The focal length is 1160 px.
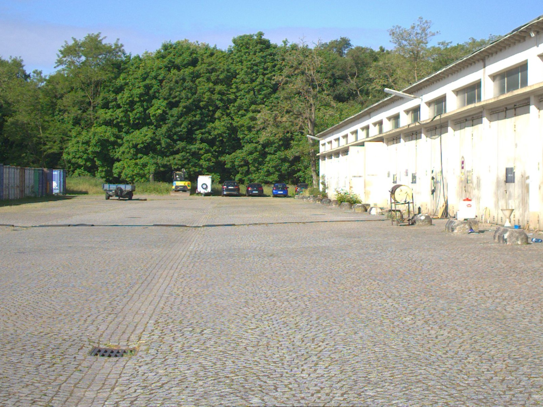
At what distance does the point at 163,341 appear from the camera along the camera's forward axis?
457 inches

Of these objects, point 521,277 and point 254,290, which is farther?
point 521,277

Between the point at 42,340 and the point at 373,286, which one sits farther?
the point at 373,286

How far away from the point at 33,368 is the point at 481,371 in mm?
3648

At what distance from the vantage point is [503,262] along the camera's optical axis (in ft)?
66.5

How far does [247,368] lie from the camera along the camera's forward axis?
965 cm

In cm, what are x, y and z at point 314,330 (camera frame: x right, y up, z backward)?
(44, -130, -1193)

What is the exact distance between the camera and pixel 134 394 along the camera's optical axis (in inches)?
342

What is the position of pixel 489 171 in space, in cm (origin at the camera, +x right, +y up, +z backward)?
(740, 108, -3934)

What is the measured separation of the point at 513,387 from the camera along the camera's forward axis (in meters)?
8.49

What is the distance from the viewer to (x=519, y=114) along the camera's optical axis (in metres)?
35.2

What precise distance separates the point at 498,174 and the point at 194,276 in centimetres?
2084

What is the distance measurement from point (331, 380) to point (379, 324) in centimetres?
336

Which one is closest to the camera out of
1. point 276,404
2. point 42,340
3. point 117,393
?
point 276,404

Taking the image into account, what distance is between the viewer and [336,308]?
13.8m

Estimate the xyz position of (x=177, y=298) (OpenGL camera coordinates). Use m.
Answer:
(-1.26, -1.26, -15.59)

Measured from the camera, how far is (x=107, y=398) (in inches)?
336

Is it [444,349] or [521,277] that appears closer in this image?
[444,349]

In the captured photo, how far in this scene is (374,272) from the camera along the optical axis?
18788 mm

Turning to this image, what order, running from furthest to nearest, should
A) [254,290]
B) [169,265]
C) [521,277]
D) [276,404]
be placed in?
[169,265] → [521,277] → [254,290] → [276,404]

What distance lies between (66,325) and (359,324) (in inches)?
125

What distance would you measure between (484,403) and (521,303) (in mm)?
6271

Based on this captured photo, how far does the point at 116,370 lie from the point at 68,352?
0.75 m
